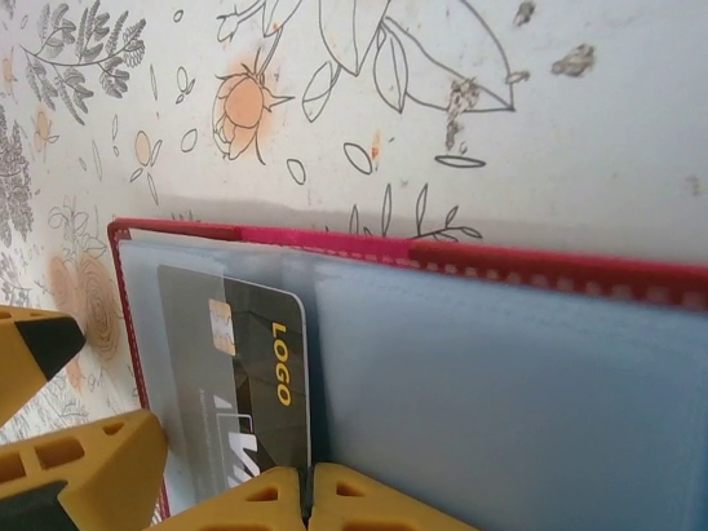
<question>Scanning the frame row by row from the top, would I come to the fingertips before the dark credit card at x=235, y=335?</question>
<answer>no</answer>
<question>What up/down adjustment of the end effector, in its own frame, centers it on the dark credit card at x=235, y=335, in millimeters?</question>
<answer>up by 22 millimeters</answer>
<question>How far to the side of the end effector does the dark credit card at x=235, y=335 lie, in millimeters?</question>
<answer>left by 14 millimeters</answer>
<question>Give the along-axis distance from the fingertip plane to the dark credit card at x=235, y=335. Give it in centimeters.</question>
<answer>2.0 centimeters</answer>
